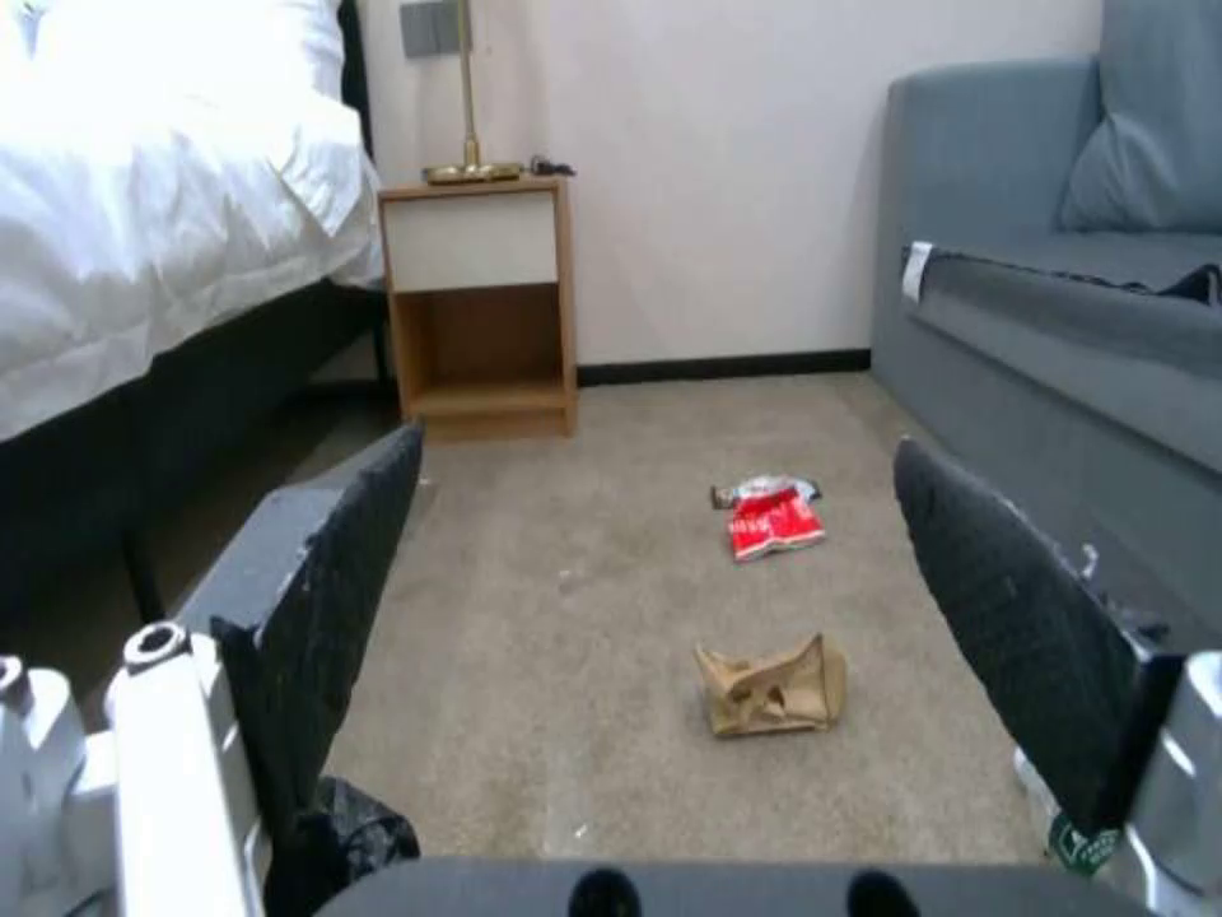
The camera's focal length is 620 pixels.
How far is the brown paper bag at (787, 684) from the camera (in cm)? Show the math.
Real size ~ 16.7 cm
Opposite edges: (707, 692), (845, 680)
Size in the image = sqrt((845 - 707)**2 + (692 - 680)**2) = 139 px
Depth = focal length * real size / size in the image = 620 * 16.7 / 139 = 74.5 cm
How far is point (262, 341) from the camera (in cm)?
103.9
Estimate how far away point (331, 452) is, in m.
1.46
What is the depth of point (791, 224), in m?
1.69
